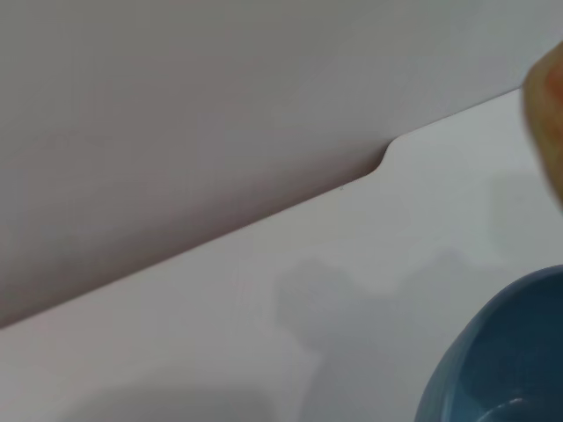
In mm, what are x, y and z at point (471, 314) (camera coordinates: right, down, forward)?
(119, 62, 330)

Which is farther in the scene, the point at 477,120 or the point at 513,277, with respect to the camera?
the point at 477,120

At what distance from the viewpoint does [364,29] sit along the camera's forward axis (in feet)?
1.086

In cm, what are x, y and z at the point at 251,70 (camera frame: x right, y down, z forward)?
(-1.4, -7.9, 29.8)

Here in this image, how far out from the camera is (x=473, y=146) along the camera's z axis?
1.473 feet

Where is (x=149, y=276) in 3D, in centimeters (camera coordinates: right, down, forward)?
(-7.6, 3.8, 32.4)

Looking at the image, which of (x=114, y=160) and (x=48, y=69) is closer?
(x=48, y=69)

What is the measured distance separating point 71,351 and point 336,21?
0.234 m

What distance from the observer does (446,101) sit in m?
0.452

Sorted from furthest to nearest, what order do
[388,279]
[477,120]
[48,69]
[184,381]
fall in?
[477,120]
[388,279]
[184,381]
[48,69]

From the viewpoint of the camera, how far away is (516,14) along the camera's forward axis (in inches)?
16.64

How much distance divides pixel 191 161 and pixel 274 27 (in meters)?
0.090

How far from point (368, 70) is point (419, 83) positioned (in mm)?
67

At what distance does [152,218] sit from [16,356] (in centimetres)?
10.6

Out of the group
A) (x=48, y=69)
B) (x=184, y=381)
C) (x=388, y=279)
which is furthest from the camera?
(x=388, y=279)

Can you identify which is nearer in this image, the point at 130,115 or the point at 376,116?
the point at 130,115

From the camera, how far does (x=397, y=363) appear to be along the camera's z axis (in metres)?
0.301

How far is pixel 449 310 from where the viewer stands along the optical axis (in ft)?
1.084

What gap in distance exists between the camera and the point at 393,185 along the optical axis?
0.405m

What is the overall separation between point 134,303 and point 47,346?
4.9cm

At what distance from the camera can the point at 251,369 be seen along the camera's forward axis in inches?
11.36

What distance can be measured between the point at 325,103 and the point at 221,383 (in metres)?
0.189

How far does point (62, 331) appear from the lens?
0.292m
